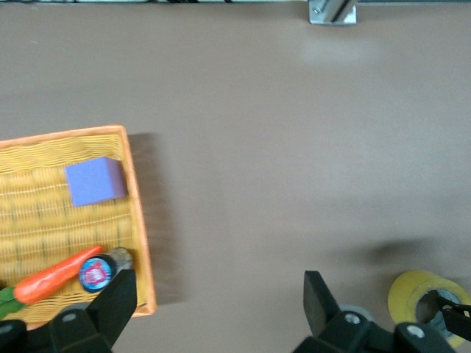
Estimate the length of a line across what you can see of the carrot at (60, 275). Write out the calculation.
Real size ≈ 3.2 cm
Edge pixels: (55, 265), (64, 283)
Size in the image = √((64 − 55)² + (283 − 265)²) = 20 px
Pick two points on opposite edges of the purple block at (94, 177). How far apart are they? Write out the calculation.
Real size ≈ 6.3 cm
Edge pixels: (90, 159), (101, 201)
Size in the image = √((101 − 90)² + (201 − 159)²) = 43 px
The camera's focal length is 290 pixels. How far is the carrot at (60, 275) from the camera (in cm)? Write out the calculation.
Distance from the camera = focal length × real size ÷ size in the image = 290 × 3.2 ÷ 20 = 46.4 cm
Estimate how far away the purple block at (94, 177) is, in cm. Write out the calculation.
Distance from the camera = focal length × real size ÷ size in the image = 290 × 6.3 ÷ 43 = 42.5 cm
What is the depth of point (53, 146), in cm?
43.3
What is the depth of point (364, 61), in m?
0.499
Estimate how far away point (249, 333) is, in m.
0.476
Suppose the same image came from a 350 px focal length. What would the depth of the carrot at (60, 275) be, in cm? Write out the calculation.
Distance from the camera = focal length × real size ÷ size in the image = 350 × 3.2 ÷ 20 = 56.0 cm
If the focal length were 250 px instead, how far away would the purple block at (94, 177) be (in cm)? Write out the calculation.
Distance from the camera = focal length × real size ÷ size in the image = 250 × 6.3 ÷ 43 = 36.6 cm
